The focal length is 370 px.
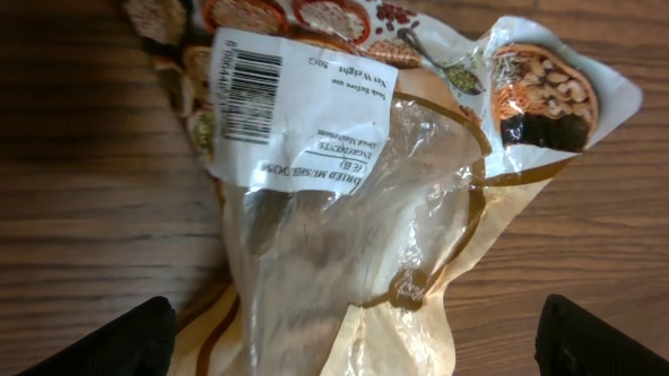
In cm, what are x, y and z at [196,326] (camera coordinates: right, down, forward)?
(-5.2, 5.2, 13.9)

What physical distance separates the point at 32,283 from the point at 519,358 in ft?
0.923

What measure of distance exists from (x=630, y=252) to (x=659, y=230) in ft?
0.104

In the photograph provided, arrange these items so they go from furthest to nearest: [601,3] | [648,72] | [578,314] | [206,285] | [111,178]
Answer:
[648,72]
[601,3]
[206,285]
[111,178]
[578,314]

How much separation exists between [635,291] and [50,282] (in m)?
0.382

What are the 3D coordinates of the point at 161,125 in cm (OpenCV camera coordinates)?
(-5.4, -1.9, 11.5)

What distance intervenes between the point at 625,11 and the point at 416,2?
0.120m

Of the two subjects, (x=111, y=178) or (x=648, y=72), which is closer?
(x=111, y=178)

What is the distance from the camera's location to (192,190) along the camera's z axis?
0.127m

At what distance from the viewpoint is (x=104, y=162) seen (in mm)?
113

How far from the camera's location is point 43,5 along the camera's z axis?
95mm

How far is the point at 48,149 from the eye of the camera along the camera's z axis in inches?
4.21

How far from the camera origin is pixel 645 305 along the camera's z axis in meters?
0.307

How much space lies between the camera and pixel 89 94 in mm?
106

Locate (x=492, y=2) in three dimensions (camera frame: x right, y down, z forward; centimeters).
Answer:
(6.3, -7.4, 14.3)

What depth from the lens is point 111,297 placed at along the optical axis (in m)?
0.129

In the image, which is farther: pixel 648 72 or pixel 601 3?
pixel 648 72

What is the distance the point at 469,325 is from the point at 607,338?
0.169 metres

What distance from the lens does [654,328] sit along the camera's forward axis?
33.4 centimetres

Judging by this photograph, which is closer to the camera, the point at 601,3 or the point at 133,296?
the point at 133,296

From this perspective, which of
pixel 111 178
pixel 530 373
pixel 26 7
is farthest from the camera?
pixel 530 373

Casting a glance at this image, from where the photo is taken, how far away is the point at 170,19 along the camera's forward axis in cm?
10.4

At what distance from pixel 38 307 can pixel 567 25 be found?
0.772 feet
